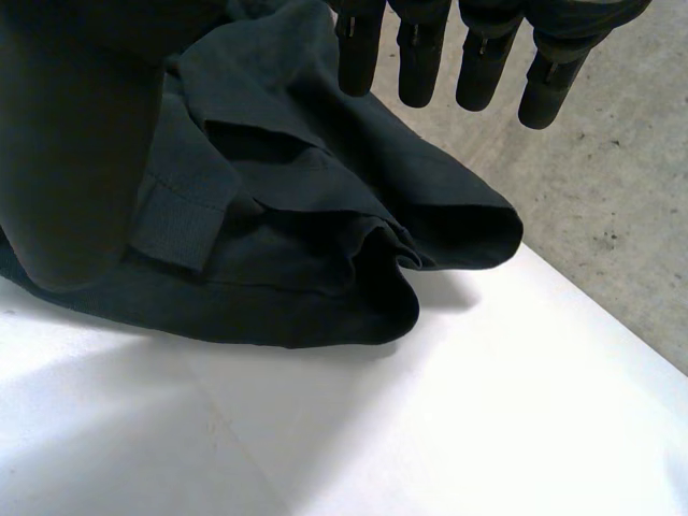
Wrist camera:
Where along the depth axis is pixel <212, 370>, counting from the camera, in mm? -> 160 mm
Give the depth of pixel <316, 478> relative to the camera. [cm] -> 14.6 cm
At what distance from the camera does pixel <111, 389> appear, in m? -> 0.136 m
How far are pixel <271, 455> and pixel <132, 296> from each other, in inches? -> 3.1 in
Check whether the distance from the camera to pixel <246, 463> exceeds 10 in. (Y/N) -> N
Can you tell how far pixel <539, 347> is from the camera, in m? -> 0.328 m
